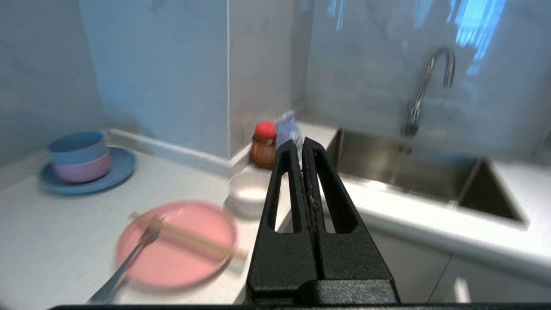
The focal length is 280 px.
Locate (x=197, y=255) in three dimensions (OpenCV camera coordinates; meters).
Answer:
(-0.132, 0.166, 0.481)

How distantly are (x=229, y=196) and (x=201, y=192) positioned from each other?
69mm

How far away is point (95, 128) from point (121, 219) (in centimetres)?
41.9

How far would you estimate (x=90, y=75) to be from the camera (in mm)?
780

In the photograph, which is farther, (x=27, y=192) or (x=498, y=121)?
(x=498, y=121)

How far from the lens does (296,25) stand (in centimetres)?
89.7

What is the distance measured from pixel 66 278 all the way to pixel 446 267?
0.76 metres

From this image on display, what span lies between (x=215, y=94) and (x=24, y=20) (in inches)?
18.08

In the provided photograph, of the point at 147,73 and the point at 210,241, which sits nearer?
the point at 210,241

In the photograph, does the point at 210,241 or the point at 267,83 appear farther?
the point at 267,83

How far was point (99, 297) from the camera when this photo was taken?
1.362 ft

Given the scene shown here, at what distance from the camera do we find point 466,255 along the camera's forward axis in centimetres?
60.9

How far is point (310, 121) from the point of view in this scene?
1.10m

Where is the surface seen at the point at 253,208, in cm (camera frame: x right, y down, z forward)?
(-4.3, 10.1, 57.7)

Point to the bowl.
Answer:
(247, 191)

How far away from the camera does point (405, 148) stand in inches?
38.81

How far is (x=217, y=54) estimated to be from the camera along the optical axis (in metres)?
0.59

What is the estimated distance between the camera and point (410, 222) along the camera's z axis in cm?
60.6
